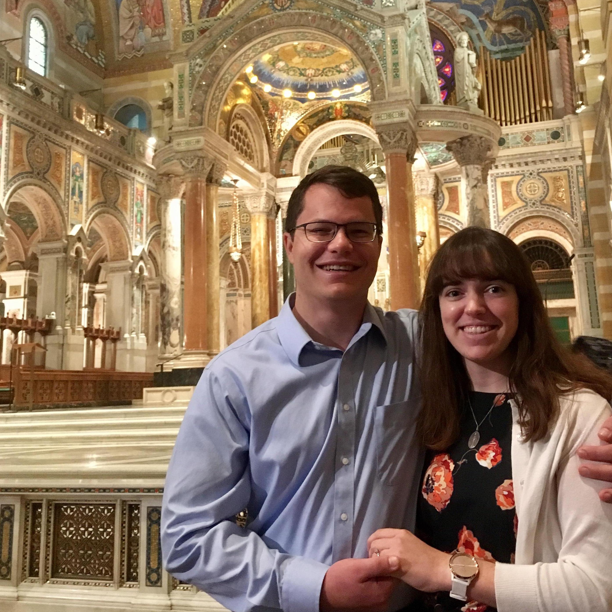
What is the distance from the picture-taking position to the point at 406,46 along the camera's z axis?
11258 millimetres

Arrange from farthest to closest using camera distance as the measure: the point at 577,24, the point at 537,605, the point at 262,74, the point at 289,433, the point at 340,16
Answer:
the point at 577,24
the point at 262,74
the point at 340,16
the point at 289,433
the point at 537,605

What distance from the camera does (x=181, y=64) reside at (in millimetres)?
12506

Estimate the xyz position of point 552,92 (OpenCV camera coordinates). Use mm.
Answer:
(8404, -7277, 20677)

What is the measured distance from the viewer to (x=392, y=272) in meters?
10.8

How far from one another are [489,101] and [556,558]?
2228 centimetres

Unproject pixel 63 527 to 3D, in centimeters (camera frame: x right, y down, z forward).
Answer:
(-126, 116, 317)

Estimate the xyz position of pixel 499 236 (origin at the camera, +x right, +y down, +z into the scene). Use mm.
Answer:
(524, -187, 1644)

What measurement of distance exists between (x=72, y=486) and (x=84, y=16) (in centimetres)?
2186

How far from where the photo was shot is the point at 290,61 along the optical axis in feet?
45.2

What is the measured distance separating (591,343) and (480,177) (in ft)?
36.6

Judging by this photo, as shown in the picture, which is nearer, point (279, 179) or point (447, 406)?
point (447, 406)

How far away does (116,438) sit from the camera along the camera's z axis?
6385 millimetres

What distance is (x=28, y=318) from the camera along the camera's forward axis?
16888 millimetres

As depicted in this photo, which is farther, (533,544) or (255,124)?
(255,124)

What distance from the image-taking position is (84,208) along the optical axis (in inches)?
723

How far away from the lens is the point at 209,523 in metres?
1.54

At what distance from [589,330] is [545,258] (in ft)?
10.8

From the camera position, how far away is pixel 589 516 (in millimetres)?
1367

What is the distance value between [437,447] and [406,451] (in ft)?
0.28

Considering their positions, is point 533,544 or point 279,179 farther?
point 279,179

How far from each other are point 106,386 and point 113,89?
12.3 m

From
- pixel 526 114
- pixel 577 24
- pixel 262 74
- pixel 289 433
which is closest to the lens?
pixel 289 433
